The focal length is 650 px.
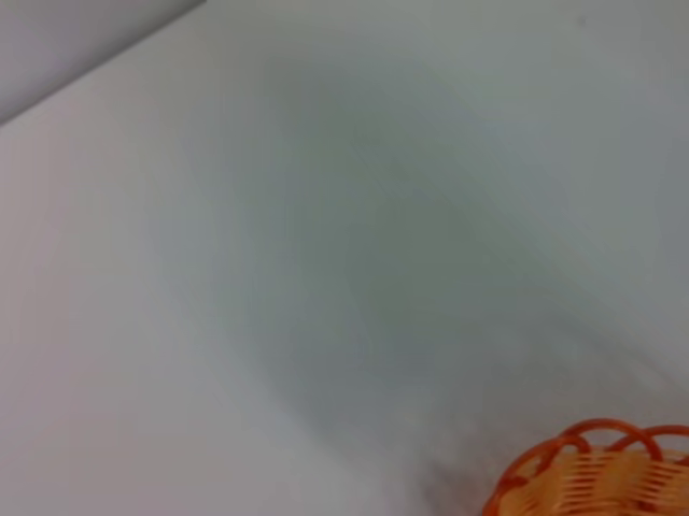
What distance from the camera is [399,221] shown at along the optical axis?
1.008ft

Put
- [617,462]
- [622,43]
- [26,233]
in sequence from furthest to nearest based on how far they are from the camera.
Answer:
[622,43] > [26,233] > [617,462]

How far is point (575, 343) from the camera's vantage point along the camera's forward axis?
29.3 centimetres

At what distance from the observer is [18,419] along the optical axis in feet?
0.83

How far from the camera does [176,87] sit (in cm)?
32.3

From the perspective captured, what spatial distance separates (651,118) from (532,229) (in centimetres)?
10.1

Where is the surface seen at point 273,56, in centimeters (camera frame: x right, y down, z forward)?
(-3.2, -10.5, 33.8)

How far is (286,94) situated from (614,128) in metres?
0.17

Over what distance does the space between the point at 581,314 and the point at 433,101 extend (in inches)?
5.08

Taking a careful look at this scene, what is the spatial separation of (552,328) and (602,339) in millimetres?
23

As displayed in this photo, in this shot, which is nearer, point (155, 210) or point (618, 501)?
point (618, 501)

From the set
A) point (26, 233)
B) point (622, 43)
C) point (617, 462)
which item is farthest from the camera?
point (622, 43)

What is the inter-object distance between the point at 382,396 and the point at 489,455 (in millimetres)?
49

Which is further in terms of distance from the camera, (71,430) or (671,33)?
(671,33)

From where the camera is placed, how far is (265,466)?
0.842ft

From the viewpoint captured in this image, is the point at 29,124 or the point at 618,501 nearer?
the point at 618,501

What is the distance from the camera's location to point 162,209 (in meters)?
0.30

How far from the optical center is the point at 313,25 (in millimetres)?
349

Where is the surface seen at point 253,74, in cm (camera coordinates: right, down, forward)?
(-4.2, -9.4, 33.1)

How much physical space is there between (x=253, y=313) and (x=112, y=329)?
0.189 ft

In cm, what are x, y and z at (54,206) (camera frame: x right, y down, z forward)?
(-12.4, -2.4, 29.0)

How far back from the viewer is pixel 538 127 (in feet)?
1.11

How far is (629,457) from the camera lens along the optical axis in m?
0.24
